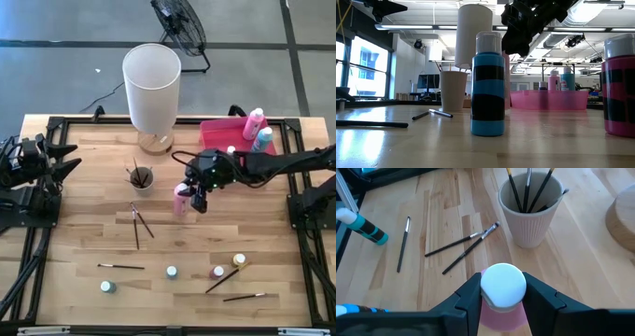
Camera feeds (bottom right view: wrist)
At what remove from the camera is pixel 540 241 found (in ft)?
0.881

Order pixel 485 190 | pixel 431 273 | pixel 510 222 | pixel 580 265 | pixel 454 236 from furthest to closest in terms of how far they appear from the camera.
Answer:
pixel 485 190 > pixel 454 236 > pixel 431 273 > pixel 580 265 > pixel 510 222

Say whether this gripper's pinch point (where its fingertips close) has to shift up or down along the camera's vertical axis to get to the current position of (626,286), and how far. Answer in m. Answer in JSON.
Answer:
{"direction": "down", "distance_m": 0.032}

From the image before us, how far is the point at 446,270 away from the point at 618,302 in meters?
0.282

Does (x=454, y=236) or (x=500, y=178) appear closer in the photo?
(x=454, y=236)

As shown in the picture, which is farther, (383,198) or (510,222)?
(383,198)

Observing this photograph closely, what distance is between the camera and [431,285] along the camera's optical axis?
28.7 centimetres

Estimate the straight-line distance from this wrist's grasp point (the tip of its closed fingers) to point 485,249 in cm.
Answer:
19.1

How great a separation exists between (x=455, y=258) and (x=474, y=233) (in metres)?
0.066

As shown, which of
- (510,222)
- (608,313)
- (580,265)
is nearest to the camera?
(608,313)

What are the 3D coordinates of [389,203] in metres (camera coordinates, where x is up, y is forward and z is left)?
(0.141, 0.435, 0.289)

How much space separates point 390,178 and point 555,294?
0.586 metres

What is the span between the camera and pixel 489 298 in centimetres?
8.6

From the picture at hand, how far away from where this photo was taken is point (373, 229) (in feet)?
1.094

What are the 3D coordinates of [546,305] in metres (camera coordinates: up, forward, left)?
(-0.023, 0.064, -0.025)

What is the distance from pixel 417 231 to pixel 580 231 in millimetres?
349

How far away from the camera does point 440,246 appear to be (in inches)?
12.82

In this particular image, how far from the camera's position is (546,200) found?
0.217 meters

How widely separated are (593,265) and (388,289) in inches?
14.97

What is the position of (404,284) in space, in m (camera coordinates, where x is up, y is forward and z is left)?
(-0.065, 0.300, 0.168)

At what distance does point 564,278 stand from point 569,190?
0.201 meters

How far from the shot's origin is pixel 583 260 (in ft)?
0.821

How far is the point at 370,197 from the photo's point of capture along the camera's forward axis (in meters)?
0.470

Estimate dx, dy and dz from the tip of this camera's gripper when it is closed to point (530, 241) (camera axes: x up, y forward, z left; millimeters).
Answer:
(35, 144, -61)

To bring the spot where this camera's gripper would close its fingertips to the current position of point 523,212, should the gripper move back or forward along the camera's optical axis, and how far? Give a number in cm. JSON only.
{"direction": "forward", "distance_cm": 13.5}

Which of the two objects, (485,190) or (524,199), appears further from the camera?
(485,190)

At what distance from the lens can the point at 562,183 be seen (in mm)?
337
